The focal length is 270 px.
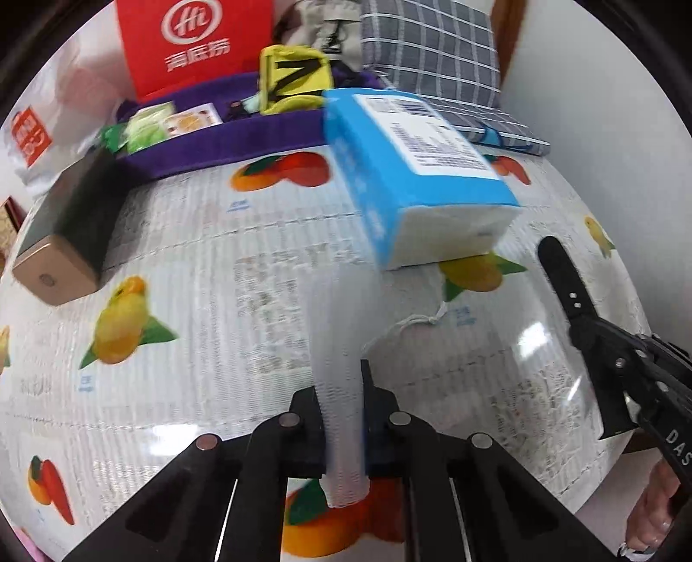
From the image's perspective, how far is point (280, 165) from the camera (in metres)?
0.200

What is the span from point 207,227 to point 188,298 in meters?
0.057

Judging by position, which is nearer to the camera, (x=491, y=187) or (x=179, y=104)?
(x=491, y=187)

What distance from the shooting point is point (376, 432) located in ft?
0.248

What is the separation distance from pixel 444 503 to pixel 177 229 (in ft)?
0.700

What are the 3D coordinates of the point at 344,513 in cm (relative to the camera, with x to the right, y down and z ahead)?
(0.1, 10.0, 9.6)

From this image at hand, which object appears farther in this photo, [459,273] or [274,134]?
[274,134]

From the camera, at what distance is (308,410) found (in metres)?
0.087

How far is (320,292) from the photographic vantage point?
14.7 centimetres

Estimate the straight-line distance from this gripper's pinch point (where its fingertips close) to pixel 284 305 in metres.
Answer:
0.047

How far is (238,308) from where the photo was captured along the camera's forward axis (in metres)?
0.141

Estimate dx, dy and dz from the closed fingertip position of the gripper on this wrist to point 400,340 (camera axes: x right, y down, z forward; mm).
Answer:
(31, -14, 8)

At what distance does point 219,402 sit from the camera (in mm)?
117

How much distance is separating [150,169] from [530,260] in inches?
13.51

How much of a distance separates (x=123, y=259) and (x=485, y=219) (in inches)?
9.83

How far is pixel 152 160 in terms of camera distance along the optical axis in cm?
17.1

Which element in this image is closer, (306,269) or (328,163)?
(306,269)

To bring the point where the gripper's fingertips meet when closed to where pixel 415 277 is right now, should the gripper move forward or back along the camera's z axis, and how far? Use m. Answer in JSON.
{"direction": "forward", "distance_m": 0.027}

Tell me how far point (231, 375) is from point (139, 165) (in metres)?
0.214

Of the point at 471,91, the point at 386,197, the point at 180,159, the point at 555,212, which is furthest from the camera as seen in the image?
the point at 471,91

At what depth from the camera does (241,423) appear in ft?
0.371

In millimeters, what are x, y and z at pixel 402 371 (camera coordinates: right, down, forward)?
(31, 36, 130)

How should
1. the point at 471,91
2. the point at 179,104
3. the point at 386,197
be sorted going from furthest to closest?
the point at 471,91 > the point at 179,104 > the point at 386,197

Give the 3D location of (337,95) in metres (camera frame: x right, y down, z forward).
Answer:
(-0.003, -0.159, 0.161)

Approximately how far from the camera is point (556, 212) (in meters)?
0.215

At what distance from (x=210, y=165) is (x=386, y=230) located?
17.7 centimetres

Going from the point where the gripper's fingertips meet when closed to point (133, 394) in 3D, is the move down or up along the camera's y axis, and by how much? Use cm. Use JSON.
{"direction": "down", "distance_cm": 1.9}
